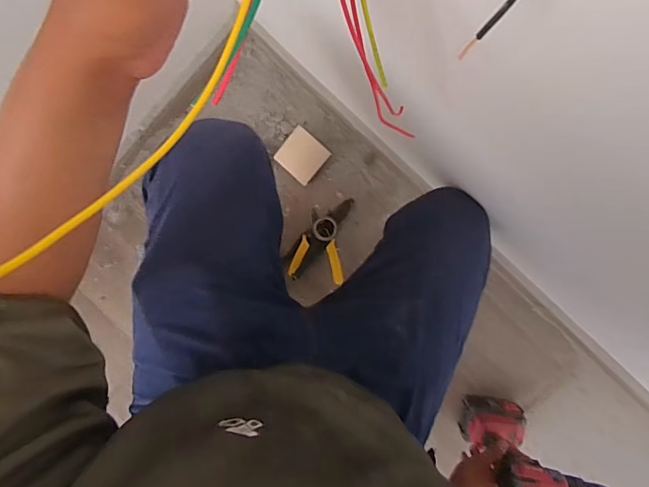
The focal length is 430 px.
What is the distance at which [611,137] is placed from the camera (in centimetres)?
54.3

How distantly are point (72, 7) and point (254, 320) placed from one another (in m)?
0.352

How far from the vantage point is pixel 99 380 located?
303 mm

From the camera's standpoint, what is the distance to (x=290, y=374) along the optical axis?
42.0cm

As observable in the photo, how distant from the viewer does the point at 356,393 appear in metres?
0.429

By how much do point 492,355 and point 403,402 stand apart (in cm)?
42.7

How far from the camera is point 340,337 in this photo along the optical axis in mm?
568

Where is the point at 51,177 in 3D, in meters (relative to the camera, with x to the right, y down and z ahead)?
(-0.169, -0.041, 0.267)

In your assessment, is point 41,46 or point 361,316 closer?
point 41,46

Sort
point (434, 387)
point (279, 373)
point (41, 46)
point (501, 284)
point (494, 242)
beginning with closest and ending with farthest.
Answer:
point (41, 46) → point (279, 373) → point (434, 387) → point (494, 242) → point (501, 284)

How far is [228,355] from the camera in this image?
477 mm

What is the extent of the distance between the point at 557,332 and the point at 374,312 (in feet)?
1.480

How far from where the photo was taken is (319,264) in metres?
0.847

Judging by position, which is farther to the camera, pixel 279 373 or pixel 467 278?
pixel 467 278

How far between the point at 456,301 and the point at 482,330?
0.345 metres

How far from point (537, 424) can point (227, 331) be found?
0.684 meters

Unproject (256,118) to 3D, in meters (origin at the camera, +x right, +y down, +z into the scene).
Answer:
(-0.135, -0.250, 0.864)

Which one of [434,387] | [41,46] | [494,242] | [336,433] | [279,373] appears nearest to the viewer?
[41,46]

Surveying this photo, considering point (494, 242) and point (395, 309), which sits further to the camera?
point (494, 242)

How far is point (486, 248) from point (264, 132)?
1.602 ft

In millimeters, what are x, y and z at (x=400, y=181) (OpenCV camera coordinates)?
(148, -120, 838)

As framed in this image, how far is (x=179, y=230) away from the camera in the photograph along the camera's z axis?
1.452 feet

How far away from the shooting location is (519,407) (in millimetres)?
819
